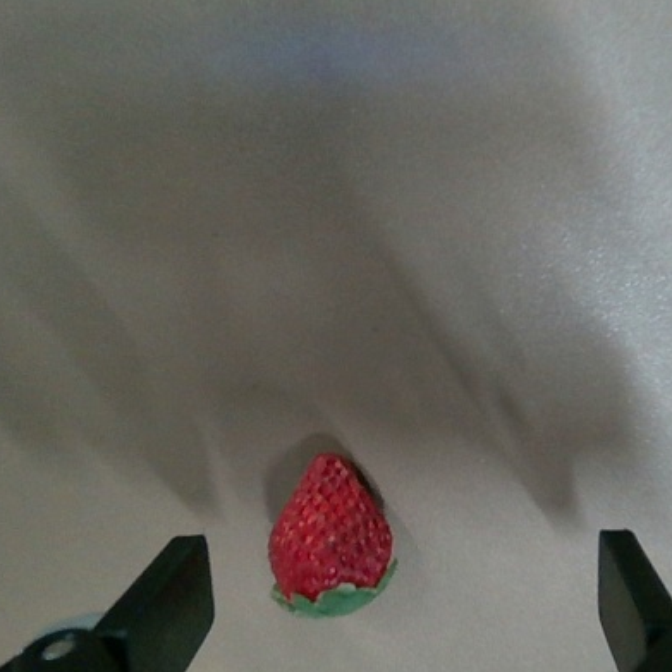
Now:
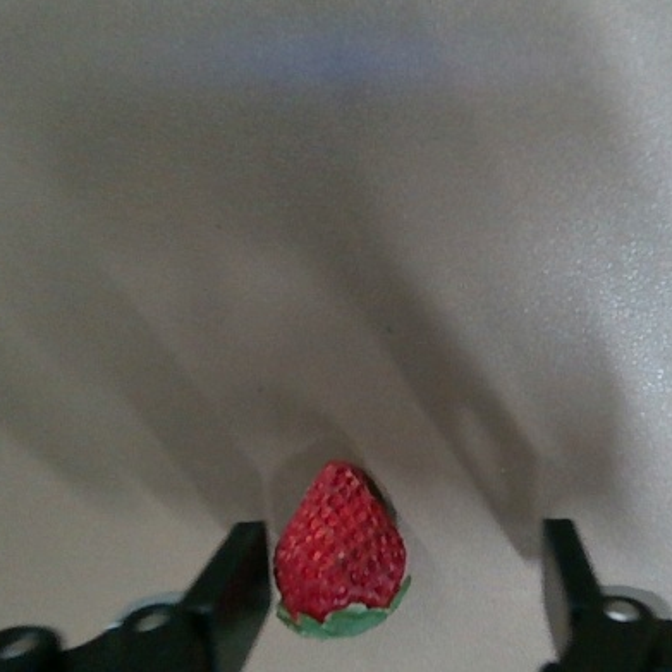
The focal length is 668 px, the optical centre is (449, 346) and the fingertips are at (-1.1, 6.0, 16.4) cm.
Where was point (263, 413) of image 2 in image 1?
[258, 408]
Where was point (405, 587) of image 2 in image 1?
[391, 569]
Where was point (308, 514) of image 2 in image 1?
[300, 502]
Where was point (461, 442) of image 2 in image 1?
[446, 433]
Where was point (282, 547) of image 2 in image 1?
[277, 533]
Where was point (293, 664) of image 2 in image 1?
[286, 642]
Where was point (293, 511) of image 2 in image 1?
[286, 499]
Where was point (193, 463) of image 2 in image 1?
[192, 454]
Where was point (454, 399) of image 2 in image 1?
[439, 393]
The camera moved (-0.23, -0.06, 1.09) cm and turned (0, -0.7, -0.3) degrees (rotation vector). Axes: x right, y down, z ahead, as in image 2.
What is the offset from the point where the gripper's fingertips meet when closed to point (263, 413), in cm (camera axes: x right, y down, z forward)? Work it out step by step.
Match in image 1: (258, 408)
Lens distortion: small
Corrected for the turn = (258, 408) rotated by (0, 0.7, 0.3) degrees = (266, 407)
Parallax in y = 407 - 413 = -6 px, too small to triangulate
Depth by eye ≈ 15.0 cm
Right of the camera = (x - centre x) · depth / focal length = (263 - 449) · 15.0 / 668 = -4.2 cm
Down from the camera = (y - centre y) · depth / focal length = (413 - 346) · 15.0 / 668 = 1.5 cm
From the fingertips = (right, down, depth) - fingertips = (-4.2, 1.5, 15.0) - (-1.1, 6.0, 16.4) = (-3.1, -4.5, -1.4) cm
Would the fingertips close on that exact spot? no
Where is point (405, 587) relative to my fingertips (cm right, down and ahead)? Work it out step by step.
Match in image 1: (391, 569)
Lens distortion: small
Corrected for the turn = (391, 569) rotated by (0, 0.7, 0.3) degrees = (398, 568)
Parallax in y = 568 - 587 = -19 px
Pixels from centre = 568 - 346 = 222 px
Depth = (focal length · move down - pixels from centre · move ahead) / parallax = (668 · (-0.06) - 222 · 1.09) / (-19) = (-40.08 - 241.98) / (-19) = -282.06 / (-19) = 14.8 cm
Right of the camera = (x - centre x) · depth / focal length = (405 - 449) · 14.8 / 668 = -1.0 cm
Down from the camera = (y - centre y) · depth / focal length = (587 - 346) · 14.8 / 668 = 5.3 cm
From the fingertips = (right, down, depth) - fingertips = (-1.0, 5.3, 14.8) - (-1.1, 6.0, 16.4) = (0.1, -0.7, -1.6) cm
Would the fingertips close on that exact spot? yes
